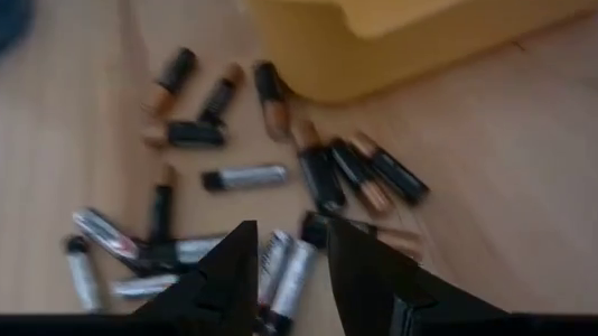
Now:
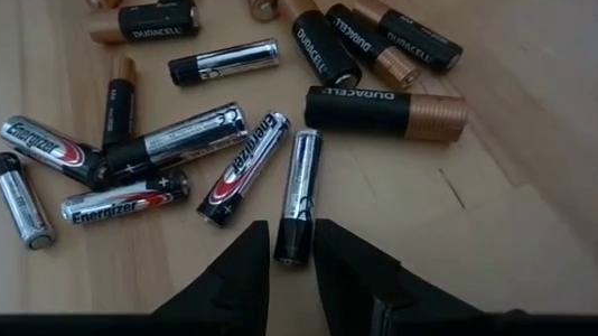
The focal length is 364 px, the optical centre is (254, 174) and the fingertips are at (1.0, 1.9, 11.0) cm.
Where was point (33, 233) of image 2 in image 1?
[95, 306]
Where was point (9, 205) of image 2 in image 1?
[74, 279]
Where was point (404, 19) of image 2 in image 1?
[387, 158]
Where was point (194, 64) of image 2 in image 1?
[220, 176]
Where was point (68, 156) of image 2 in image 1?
[122, 246]
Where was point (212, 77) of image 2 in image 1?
[233, 188]
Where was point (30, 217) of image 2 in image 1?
[93, 293]
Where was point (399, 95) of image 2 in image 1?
[371, 228]
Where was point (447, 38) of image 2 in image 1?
[418, 178]
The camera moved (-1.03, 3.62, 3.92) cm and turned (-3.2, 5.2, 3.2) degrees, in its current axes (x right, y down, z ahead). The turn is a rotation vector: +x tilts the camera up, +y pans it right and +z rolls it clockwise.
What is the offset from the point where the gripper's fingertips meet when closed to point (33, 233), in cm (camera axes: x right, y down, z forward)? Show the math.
In image 1: (95, 306)
Lens distortion: small
With the camera's turn undone = (95, 306) rotated by (3.2, -5.2, -3.2) degrees = (65, 298)
Parallax in y = 298 - 233 = 65 px
Pixels from centre = 298 - 174 = 124 px
Depth = (focal length · move down - pixels from centre · move ahead) / parallax = (364 · 3.62 - 124 · 3.92) / 65 = (1317.68 - 486.08) / 65 = 831.6 / 65 = 12.8 cm
Right of the camera = (x - centre x) · depth / focal length = (33 - 254) · 12.8 / 364 = -7.8 cm
Down from the camera = (y - centre y) · depth / focal length = (233 - 174) · 12.8 / 364 = 2.1 cm
From the fingertips = (right, down, depth) - fingertips = (-7.8, 2.1, 12.8) - (1.0, 1.9, 11.0) = (-8.8, 0.2, 1.8) cm
Between the fingers? no
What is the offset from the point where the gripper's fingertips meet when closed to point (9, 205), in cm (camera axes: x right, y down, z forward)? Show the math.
In image 1: (74, 279)
Lens distortion: small
With the camera's turn undone = (74, 279) rotated by (3.2, -5.2, -3.2) degrees = (40, 273)
Parallax in y = 273 - 205 = 68 px
Pixels from centre = 273 - 174 = 99 px
Depth = (focal length · move down - pixels from centre · move ahead) / parallax = (364 · 3.62 - 99 · 3.92) / 68 = (1317.68 - 388.08) / 68 = 929.6 / 68 = 13.7 cm
Right of the camera = (x - centre x) · depth / focal length = (9 - 254) · 13.7 / 364 = -9.2 cm
Down from the camera = (y - centre y) · depth / focal length = (205 - 174) · 13.7 / 364 = 1.2 cm
From the fingertips = (right, down, depth) - fingertips = (-9.2, 1.2, 13.7) - (1.0, 1.9, 11.0) = (-10.2, -0.7, 2.7) cm
Between the fingers? no
